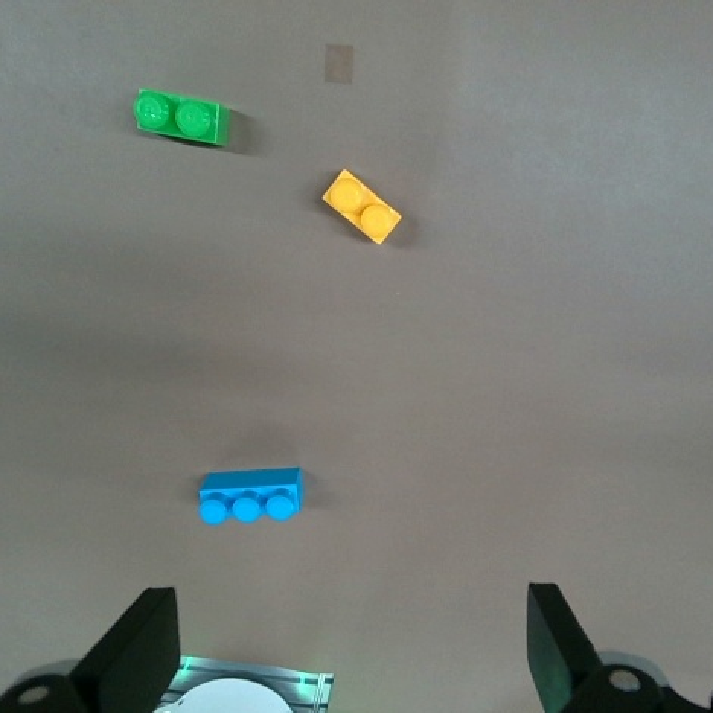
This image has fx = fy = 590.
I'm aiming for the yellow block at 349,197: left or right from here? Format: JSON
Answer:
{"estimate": "left"}
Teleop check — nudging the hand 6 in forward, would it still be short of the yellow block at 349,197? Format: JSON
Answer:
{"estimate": true}
